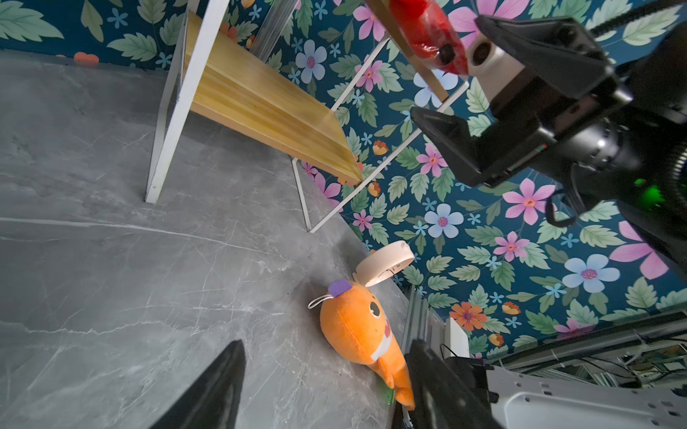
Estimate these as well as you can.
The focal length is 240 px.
far object point (x=420, y=84) vs point (x=80, y=191)	Point (x=420, y=84).
camera depth of point (x=219, y=152)	46.2 centimeters.
point (x=140, y=268) distance from viewpoint	27.7 centimeters.
more distant of point (x=282, y=407) / point (x=344, y=353)	Point (x=344, y=353).
measured distance point (x=344, y=353) to point (x=420, y=84)	52.7 centimeters.
sensor-to-point (x=542, y=133) distance	17.8 centimeters.
distance between point (x=282, y=407) and point (x=140, y=268)	23.3 centimeters.
range point (x=542, y=133) to point (x=80, y=191)	45.9 centimeters.
